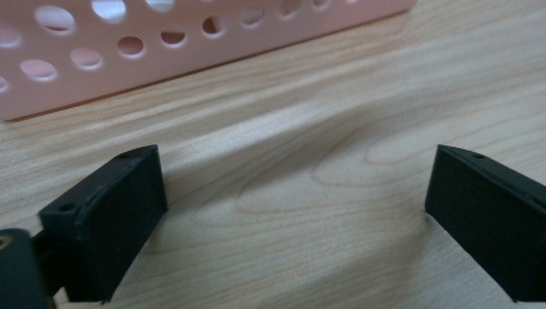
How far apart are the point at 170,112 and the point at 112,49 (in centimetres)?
2.9

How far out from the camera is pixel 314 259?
9.1 centimetres

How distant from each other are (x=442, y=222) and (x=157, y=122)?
0.107 metres

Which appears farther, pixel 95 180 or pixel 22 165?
pixel 22 165

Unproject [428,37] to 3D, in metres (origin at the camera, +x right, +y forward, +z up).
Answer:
(0.076, 0.134, 0.056)

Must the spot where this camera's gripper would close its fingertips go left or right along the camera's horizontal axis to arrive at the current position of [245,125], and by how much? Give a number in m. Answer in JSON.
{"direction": "left", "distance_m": 0.021}

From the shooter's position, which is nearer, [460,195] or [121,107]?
[460,195]

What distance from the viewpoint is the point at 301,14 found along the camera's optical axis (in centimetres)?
11.3

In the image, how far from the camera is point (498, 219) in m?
0.065

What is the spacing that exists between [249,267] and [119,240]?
0.040m

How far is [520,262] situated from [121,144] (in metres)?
0.123

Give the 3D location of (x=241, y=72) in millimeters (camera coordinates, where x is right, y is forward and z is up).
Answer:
(-13, 121, 35)

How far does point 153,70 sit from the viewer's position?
109 millimetres

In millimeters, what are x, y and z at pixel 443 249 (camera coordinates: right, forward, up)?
(58, 93, -32)

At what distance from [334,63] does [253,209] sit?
75mm

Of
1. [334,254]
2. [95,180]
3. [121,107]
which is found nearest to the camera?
[95,180]

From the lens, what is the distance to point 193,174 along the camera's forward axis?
0.101 m

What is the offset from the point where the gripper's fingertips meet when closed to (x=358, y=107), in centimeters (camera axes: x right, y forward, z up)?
(2.5, 0.3, 2.6)

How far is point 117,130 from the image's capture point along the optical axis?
10.7 centimetres

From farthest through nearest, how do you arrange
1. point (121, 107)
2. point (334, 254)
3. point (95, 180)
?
1. point (121, 107)
2. point (334, 254)
3. point (95, 180)

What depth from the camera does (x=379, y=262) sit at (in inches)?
3.58

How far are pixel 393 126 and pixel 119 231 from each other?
4.01 inches

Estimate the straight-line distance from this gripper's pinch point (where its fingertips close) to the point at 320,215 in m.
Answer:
0.022

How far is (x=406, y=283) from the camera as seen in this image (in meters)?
0.088

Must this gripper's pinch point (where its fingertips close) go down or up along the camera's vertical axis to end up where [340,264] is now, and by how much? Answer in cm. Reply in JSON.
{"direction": "down", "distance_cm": 2.9}

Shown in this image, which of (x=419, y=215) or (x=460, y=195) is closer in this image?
(x=460, y=195)

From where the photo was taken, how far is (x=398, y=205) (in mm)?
99
